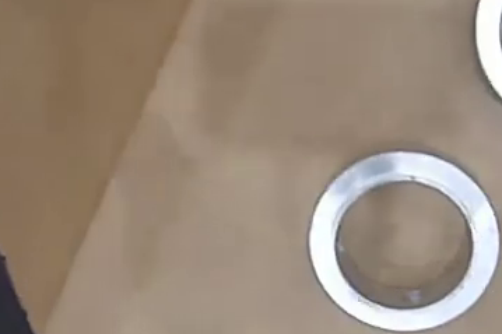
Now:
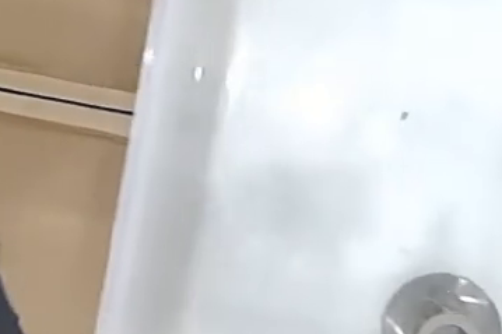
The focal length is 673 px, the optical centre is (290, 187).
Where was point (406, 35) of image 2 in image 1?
out of view
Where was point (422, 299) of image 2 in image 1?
out of view
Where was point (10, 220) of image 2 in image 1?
out of view
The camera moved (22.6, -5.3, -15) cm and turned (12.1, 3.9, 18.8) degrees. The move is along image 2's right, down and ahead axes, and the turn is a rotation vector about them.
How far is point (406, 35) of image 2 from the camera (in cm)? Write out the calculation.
In image 1: out of view, so can't triangulate
Depth by eye ≈ 31.3 cm
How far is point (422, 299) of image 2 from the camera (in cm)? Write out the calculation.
In image 1: out of view, so can't triangulate
Depth by eye ≈ 30.7 cm
